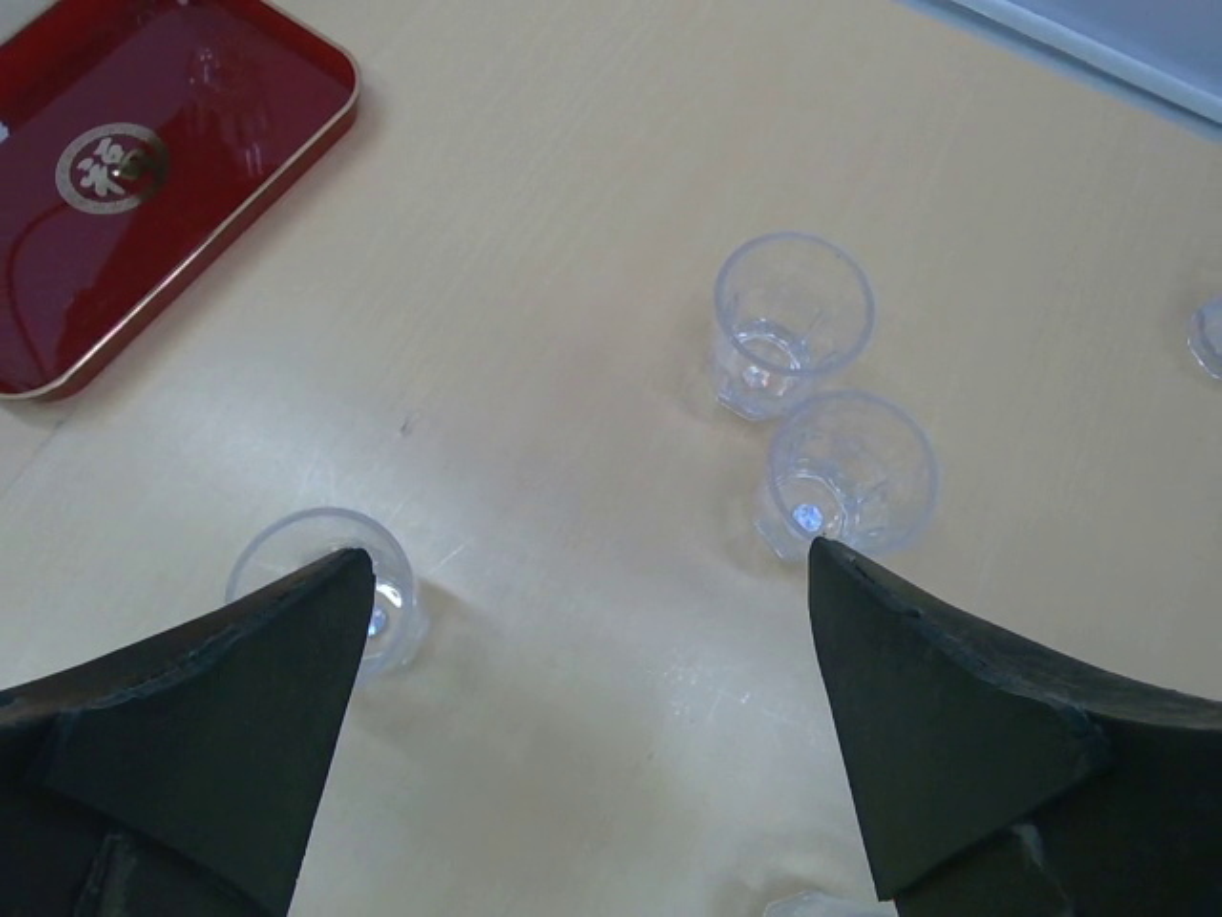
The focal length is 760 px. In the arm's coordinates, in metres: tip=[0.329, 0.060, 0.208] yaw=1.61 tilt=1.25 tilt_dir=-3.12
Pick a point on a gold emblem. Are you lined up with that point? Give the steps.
Gold emblem: pixel (117, 163)
Going straight down, the gripper lands at: (582, 667)
Error right in the image ≈ -0.238 m
Error up in the image ≈ 0.249 m
Image right, in the arm's axes = (cos(yaw), sin(yaw)) = (cos(1.61), sin(1.61)) = (-0.039, 0.999)
Image up, in the arm's axes = (-sin(yaw), cos(yaw)) = (-0.999, -0.039)
Move = error right × image right + error up × image up = -0.238 × (-0.039, 0.999) + 0.249 × (-0.999, -0.039) = (-0.239, -0.247) m
New position = tip + move = (0.329, 0.060) + (-0.239, -0.247) = (0.090, -0.187) m
Length of the move = √((-0.239)² + (-0.247)²) = 0.344 m
Lined up (within 0.02 m)? 0.344 ≥ 0.02, so no
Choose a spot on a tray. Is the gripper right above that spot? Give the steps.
Tray: pixel (159, 119)
Going straight down, the gripper lands at: (582, 667)
Error right in the image ≈ -0.222 m
Error up in the image ≈ 0.277 m
Image right, in the arm's axes = (cos(yaw), sin(yaw)) = (cos(1.61), sin(1.61)) = (-0.039, 0.999)
Image up, in the arm's axes = (-sin(yaw), cos(yaw)) = (-0.999, -0.039)
Move = error right × image right + error up × image up = -0.222 × (-0.039, 0.999) + 0.277 × (-0.999, -0.039) = (-0.268, -0.233) m
New position = tip + move = (0.329, 0.060) + (-0.268, -0.233) = (0.061, -0.173) m
Length of the move = √((-0.268)² + (-0.233)²) = 0.355 m
Lined up (within 0.02 m)? 0.355 ≥ 0.02, so no
